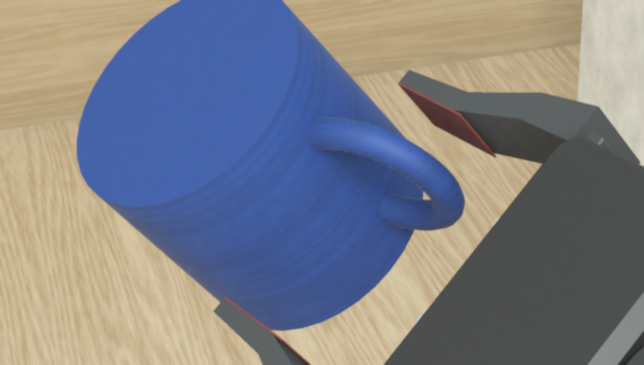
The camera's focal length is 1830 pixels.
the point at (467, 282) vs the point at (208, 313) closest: The point at (467, 282)
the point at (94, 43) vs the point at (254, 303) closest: The point at (254, 303)
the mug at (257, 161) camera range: 0.55 metres
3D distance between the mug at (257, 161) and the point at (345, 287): 0.06 metres
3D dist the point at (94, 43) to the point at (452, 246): 0.83 metres
